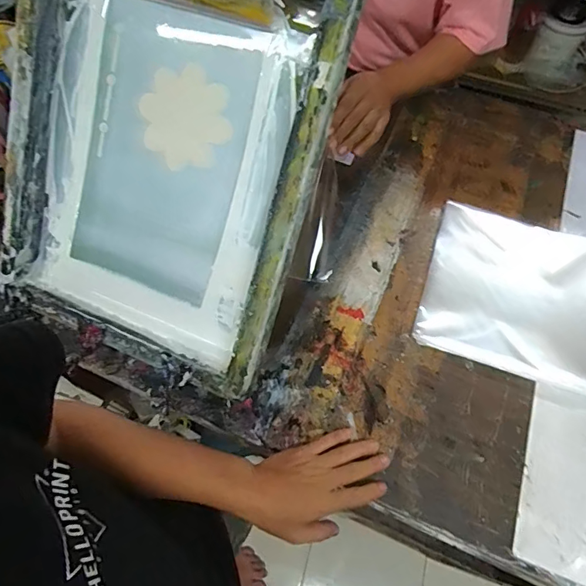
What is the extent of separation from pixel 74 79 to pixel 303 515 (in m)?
0.57

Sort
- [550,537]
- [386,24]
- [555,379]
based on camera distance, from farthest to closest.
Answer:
[386,24] > [555,379] > [550,537]

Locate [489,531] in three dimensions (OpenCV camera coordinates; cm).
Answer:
(22.4, 27.0, 50.5)

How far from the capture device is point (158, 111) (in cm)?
51.2

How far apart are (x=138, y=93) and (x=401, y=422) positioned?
0.51m

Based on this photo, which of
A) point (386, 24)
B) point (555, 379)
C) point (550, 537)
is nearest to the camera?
point (550, 537)

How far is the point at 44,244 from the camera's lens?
595 mm

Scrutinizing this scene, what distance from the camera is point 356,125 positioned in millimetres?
615

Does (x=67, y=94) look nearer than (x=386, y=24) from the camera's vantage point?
Yes

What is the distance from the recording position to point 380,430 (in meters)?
0.55

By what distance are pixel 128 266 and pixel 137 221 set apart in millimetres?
60

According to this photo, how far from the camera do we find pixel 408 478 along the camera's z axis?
530 mm

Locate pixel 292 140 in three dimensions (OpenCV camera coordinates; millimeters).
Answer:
(0, -150, 425)

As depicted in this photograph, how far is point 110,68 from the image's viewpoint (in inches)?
19.90

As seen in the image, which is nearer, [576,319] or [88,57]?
[88,57]

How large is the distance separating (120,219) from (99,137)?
10.2cm

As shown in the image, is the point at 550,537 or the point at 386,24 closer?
the point at 550,537

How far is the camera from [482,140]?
78.2 cm

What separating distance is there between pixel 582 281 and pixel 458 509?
0.37m

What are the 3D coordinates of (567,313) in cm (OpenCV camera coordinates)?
(38.6, 2.8, 60.6)

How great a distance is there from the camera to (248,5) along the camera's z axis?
0.42m

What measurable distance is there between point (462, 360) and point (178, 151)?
1.487 feet

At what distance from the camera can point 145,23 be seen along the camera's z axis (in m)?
0.49
